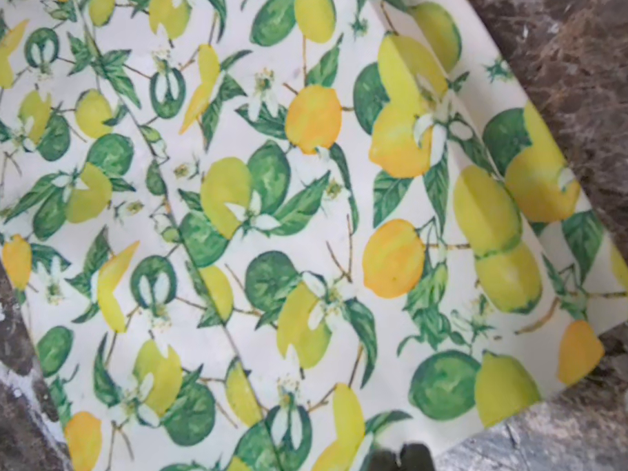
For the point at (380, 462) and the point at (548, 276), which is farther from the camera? point at (548, 276)
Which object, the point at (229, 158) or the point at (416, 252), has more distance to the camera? point at (229, 158)
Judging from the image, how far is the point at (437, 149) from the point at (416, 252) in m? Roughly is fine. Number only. 0.03
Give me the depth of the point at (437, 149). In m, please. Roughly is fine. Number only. 0.12
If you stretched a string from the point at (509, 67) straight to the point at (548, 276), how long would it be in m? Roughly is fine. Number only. 0.07
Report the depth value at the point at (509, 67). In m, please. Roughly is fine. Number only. 0.14
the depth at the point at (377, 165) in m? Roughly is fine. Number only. 0.14
